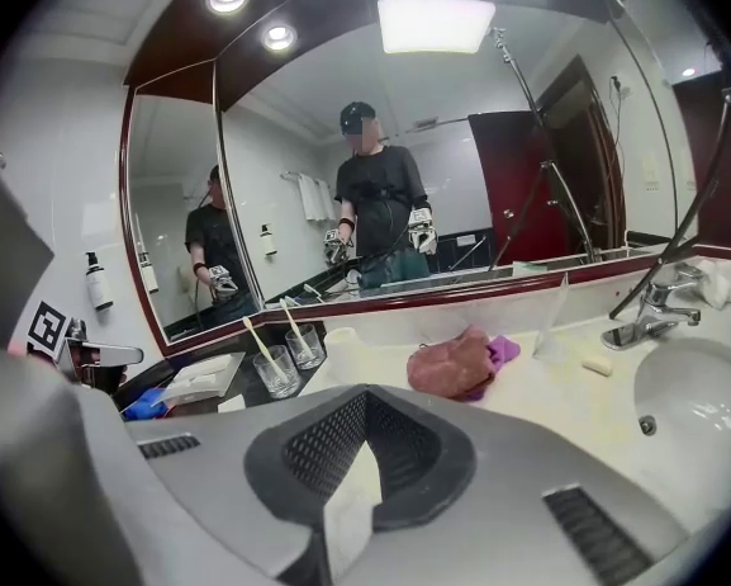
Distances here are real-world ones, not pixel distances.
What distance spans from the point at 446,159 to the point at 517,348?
7.743 ft

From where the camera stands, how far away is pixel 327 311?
1.586 ft

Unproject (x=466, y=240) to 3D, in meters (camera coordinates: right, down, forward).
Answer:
(1.337, -0.687, 2.276)

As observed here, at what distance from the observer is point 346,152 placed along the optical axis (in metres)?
1.619

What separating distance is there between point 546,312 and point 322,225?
1.607 meters

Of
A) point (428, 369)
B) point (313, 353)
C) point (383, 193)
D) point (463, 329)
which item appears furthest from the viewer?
point (383, 193)

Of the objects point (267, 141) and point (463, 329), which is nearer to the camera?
point (463, 329)

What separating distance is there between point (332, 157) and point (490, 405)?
7.101 feet

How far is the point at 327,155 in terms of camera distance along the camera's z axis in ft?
5.464

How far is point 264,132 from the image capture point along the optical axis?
95.6cm

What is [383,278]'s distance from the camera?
107.7cm

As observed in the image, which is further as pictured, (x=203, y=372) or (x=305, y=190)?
(x=305, y=190)

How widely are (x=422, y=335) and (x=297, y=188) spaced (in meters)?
1.395

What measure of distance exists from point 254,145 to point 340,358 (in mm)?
1321

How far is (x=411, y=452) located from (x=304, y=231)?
1447 mm

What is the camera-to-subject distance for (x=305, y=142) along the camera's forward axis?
142.1cm

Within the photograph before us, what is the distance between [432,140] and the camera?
70.69 inches

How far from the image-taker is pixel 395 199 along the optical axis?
0.928m

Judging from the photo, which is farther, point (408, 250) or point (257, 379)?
point (408, 250)

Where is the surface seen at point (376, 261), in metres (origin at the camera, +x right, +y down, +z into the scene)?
(0.064, -0.175, 1.062)

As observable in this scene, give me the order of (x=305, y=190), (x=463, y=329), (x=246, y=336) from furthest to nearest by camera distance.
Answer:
1. (x=305, y=190)
2. (x=246, y=336)
3. (x=463, y=329)

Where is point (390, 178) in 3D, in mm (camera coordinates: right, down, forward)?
(129, -591, 882)

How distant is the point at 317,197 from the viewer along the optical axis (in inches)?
56.34
